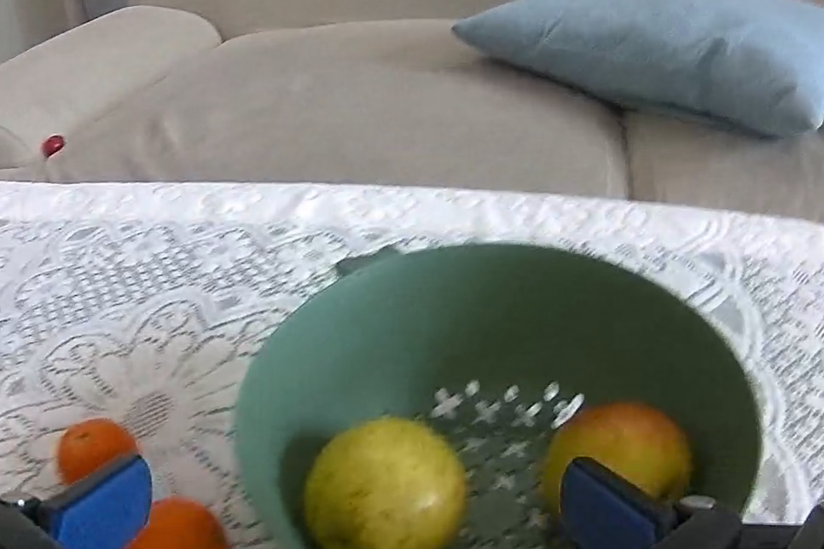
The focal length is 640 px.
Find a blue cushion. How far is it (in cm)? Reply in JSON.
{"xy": [753, 60], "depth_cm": 49.8}
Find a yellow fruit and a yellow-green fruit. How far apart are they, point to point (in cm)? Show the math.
Yellow fruit: pixel (630, 437), depth ≈ 22.3 cm
Yellow-green fruit: pixel (384, 499), depth ≈ 22.4 cm
Gap across the image ≈ 9.6 cm
Depth gap = 22.4 - 22.3 = 0.1 cm
Straight-line distance = √(gap across the image² + depth gap²) = √(9.6² + 0.1²) = 9.6 cm
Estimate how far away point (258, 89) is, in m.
0.77
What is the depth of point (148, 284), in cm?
46.2
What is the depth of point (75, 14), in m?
2.64
